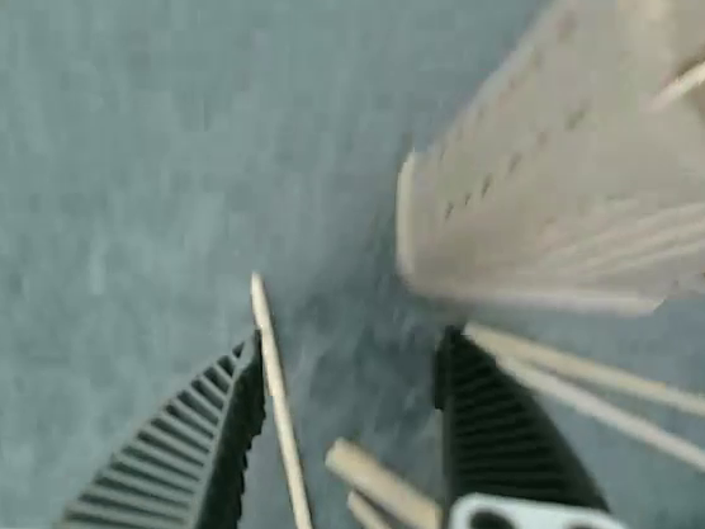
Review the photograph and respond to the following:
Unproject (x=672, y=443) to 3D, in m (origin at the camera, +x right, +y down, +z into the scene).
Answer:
(0.146, 0.081, 0.265)

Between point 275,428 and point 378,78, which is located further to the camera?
point 378,78

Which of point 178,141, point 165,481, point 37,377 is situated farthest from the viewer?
point 178,141

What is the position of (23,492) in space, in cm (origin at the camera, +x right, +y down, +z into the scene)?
(-11.7, 8.1, 19.9)

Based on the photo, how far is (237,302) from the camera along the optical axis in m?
0.236

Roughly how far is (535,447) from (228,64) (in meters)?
0.236

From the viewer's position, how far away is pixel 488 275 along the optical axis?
0.229 metres

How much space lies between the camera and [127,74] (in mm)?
258

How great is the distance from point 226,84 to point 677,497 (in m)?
0.278

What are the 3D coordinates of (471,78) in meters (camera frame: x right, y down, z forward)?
(0.061, -0.097, 0.303)

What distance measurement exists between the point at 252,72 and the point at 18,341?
15.7 centimetres

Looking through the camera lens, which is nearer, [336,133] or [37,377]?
[37,377]

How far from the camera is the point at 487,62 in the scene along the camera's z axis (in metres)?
0.309

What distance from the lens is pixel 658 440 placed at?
0.264 m

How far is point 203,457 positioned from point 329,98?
22.0cm

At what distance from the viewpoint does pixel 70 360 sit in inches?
8.45

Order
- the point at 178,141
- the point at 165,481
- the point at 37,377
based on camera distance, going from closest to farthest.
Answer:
the point at 165,481 < the point at 37,377 < the point at 178,141

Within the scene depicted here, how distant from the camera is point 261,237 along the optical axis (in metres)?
0.249

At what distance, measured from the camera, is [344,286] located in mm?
251

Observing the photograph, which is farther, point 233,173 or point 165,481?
point 233,173

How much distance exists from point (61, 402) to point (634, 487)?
0.241 metres

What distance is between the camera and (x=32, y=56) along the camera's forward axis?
0.251m
